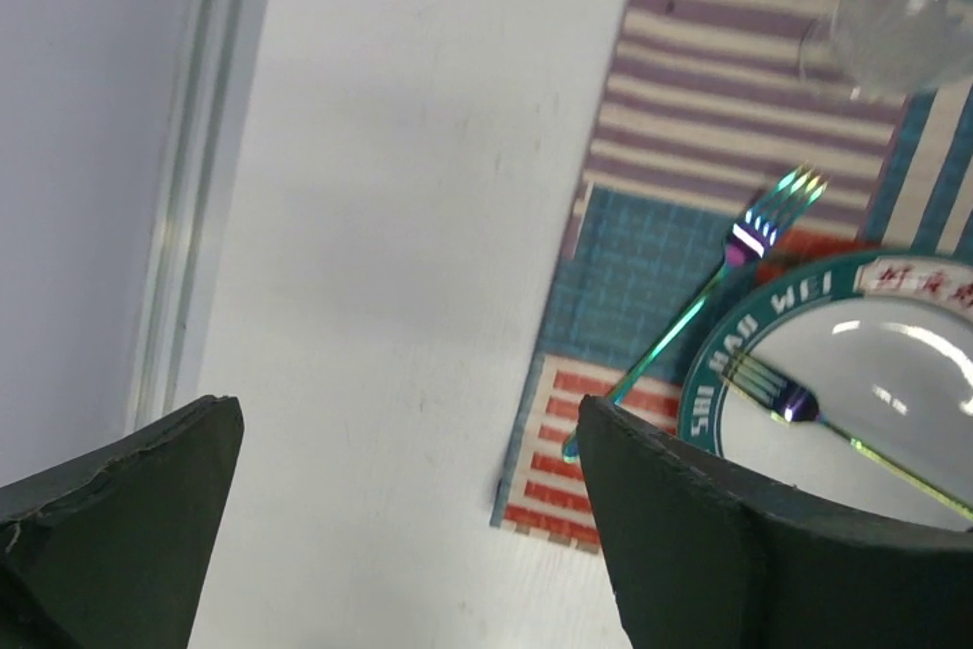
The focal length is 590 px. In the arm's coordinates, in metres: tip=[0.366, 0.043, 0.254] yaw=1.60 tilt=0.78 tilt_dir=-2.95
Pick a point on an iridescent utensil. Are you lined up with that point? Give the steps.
Iridescent utensil: pixel (762, 384)
Spot straight below the gripper: (466, 319)
Error right in the image: about 0.173 m
Error up in the image: about -0.034 m
Image right, in the arm's axes = (cos(yaw), sin(yaw)) = (cos(1.60), sin(1.60)) = (-0.029, 1.000)
Image up, in the arm's axes = (-sin(yaw), cos(yaw)) = (-1.000, -0.029)
Move = error right * image right + error up * image up = 0.173 * (-0.029, 1.000) + (-0.034) * (-1.000, -0.029) = (0.029, 0.174) m
Goal = tip + move = (0.366, 0.043) + (0.029, 0.174) = (0.395, 0.217) m
Distance to move = sqrt(0.029^2 + 0.174^2) = 0.176 m
Lined up (within 0.02 m)? 0.176 >= 0.02, so no
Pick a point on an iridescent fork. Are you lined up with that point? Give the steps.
Iridescent fork: pixel (775, 212)
Spot straight below the gripper: (466, 319)
Error right in the image: about 0.175 m
Error up in the image: about 0.065 m
Image right, in the arm's axes = (cos(yaw), sin(yaw)) = (cos(1.60), sin(1.60)) = (-0.029, 1.000)
Image up, in the arm's axes = (-sin(yaw), cos(yaw)) = (-1.000, -0.029)
Move = error right * image right + error up * image up = 0.175 * (-0.029, 1.000) + 0.065 * (-1.000, -0.029) = (-0.070, 0.173) m
Goal = tip + move = (0.366, 0.043) + (-0.070, 0.173) = (0.296, 0.216) m
Distance to move = sqrt((-0.070)^2 + 0.173^2) = 0.187 m
Lined up (within 0.02 m)? 0.187 >= 0.02, so no
